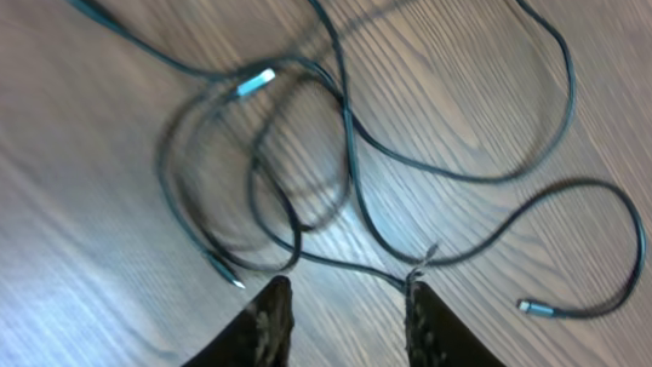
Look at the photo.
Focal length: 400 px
- Where does the silver plug located at (535, 305) sit relative to the end effector, in its frame, along all three axes?
- right: 0.16 m, down: 0.19 m and forward: 0.18 m
